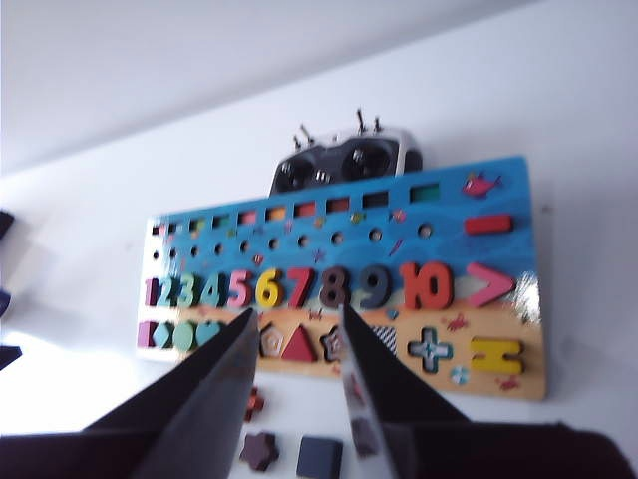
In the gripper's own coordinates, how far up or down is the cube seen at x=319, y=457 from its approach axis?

I'd say 8.7 inches down.

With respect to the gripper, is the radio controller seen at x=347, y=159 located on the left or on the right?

Right!

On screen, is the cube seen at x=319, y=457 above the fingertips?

No.

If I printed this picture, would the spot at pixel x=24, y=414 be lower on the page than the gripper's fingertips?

Yes.

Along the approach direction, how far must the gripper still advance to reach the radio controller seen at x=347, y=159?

The radio controller seen at x=347, y=159 is 13.1 inches ahead.

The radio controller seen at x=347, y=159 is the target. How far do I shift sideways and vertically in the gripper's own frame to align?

You'd move 1.3 inches right and 1.5 inches down.

